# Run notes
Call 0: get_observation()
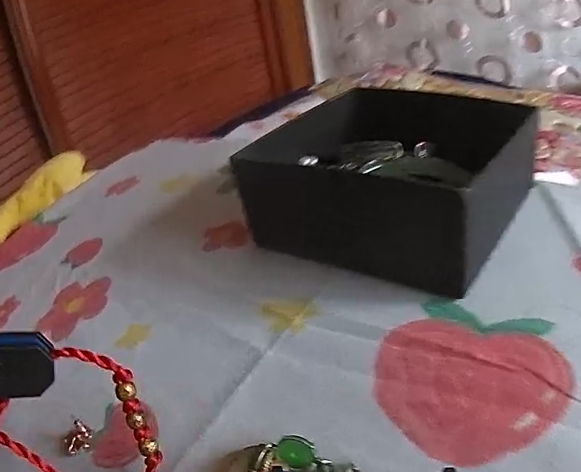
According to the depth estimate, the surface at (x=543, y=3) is 160.5 cm from the camera.
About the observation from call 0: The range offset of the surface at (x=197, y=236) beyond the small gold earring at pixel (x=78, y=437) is 12.4 cm.
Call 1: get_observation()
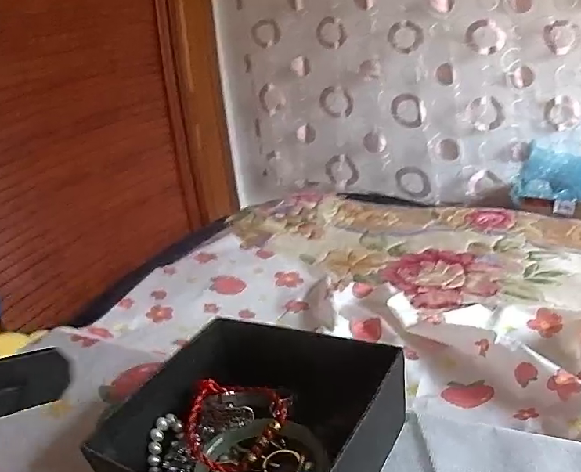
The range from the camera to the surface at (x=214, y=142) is 229.5 cm.
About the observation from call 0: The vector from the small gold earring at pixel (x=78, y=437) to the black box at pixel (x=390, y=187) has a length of 16.9 cm.
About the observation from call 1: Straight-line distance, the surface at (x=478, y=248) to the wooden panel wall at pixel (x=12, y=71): 114.1 cm.
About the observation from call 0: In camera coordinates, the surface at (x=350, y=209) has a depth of 21.7 cm.
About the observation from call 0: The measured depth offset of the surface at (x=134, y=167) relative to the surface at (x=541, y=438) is 31.7 cm.
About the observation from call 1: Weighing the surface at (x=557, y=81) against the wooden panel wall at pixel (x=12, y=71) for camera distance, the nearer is the wooden panel wall at pixel (x=12, y=71).
